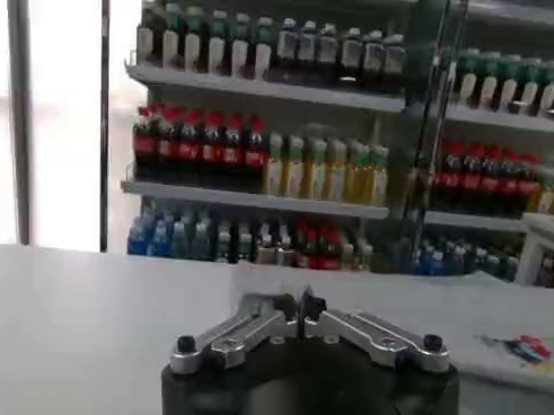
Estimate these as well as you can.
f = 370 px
> Find the depth of the point at (447, 252). (Unit: feet)
4.5ft.
> Which object, the point at (424, 156) or the point at (203, 290), has more distance to the camera?
The point at (424, 156).
> How much distance separates the camera from the point at (425, 266) in feet?
4.4ft.
> I want to know how far the point at (143, 220) is from the camera. (Unit: feet)
4.3ft.
> i need the depth for the point at (152, 221)
(Unit: feet)
4.4ft.
> How far does the point at (307, 74) lie from the point of view of this shot in feet?
4.1ft.
> Give me the direct distance from the point at (143, 220) to the point at (307, 74). (Unit: feet)
2.5ft.
